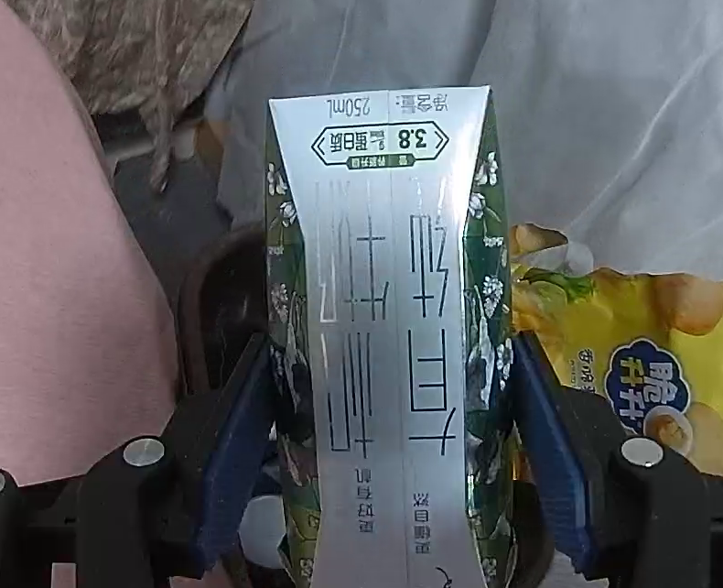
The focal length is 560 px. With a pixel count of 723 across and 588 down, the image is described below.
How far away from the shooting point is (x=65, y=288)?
0.166 meters

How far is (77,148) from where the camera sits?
7.62 inches

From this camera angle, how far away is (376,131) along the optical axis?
0.378 ft

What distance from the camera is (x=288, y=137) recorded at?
0.390 ft

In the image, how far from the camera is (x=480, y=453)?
103mm

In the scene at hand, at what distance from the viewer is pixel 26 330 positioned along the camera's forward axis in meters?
0.155

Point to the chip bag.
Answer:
(658, 366)

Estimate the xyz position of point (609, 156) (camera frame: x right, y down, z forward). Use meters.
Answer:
(0.160, -0.085, 0.330)

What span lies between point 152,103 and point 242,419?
854 mm

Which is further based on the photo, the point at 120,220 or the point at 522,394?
the point at 120,220

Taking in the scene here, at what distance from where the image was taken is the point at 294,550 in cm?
11.0

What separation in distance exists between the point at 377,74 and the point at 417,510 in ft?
1.503

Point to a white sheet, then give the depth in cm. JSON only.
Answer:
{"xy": [668, 27], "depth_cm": 27.5}

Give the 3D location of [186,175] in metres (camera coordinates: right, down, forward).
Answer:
(-0.335, -0.216, 1.016)

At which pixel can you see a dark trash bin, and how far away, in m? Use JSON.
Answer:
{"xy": [220, 282], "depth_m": 0.399}

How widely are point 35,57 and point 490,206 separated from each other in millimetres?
221

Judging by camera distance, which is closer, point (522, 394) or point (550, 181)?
point (522, 394)

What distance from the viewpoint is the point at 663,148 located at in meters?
0.301

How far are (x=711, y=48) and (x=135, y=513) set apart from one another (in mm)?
349

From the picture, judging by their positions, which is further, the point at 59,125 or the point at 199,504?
the point at 59,125
